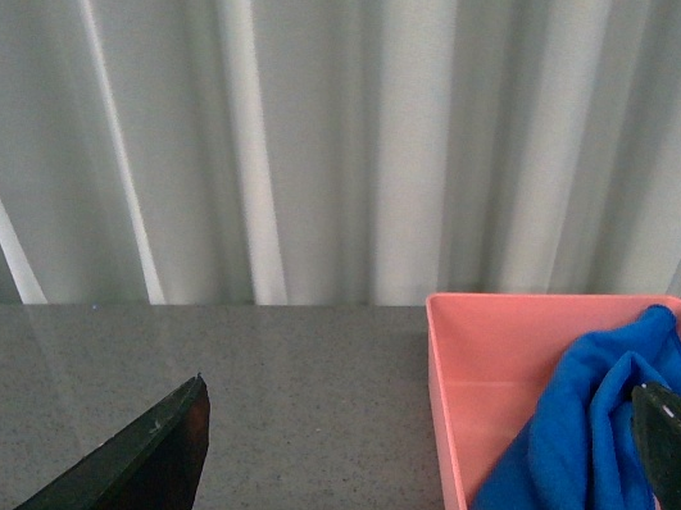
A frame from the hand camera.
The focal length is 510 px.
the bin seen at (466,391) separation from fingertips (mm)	442
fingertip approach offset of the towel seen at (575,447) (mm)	194
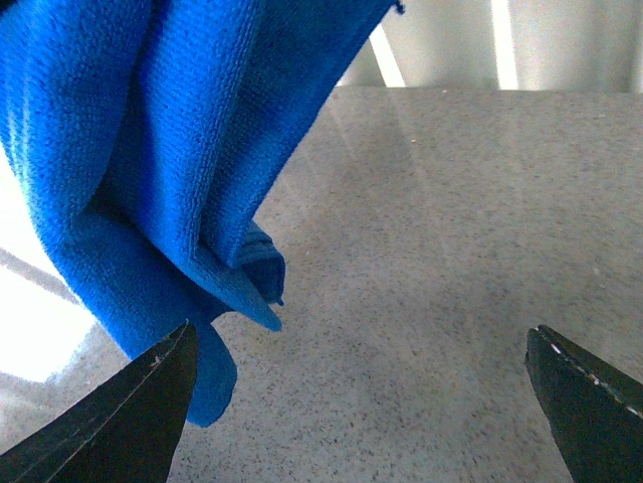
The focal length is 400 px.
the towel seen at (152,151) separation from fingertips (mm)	79
